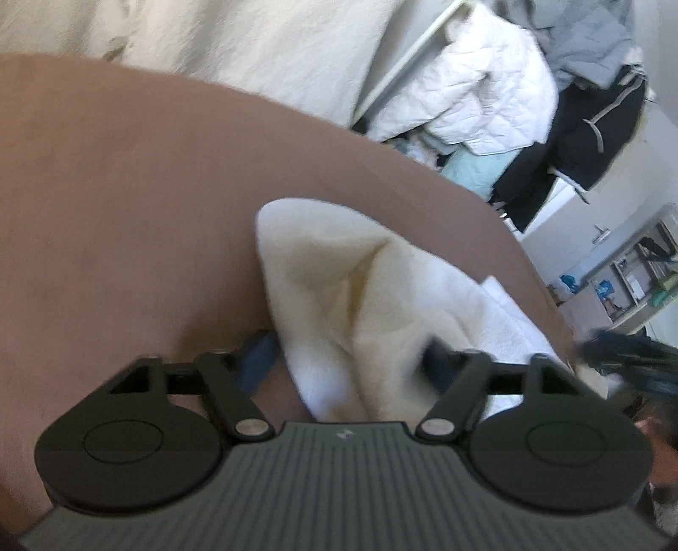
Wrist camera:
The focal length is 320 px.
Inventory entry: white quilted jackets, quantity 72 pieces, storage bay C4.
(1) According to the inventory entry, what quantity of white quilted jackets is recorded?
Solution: 72 pieces
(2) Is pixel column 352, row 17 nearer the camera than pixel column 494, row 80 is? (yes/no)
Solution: Yes
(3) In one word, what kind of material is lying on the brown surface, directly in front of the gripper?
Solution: Cloth
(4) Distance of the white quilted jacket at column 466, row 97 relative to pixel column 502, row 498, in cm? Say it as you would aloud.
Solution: One hundred centimetres
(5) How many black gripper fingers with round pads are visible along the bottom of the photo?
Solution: There are two black gripper fingers.
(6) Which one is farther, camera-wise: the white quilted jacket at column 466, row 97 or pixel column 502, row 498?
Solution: The white quilted jacket at column 466, row 97
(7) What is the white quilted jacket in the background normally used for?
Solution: It is normally worn to keep a person warm.
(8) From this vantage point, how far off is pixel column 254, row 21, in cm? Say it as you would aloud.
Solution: Thirty-four centimetres
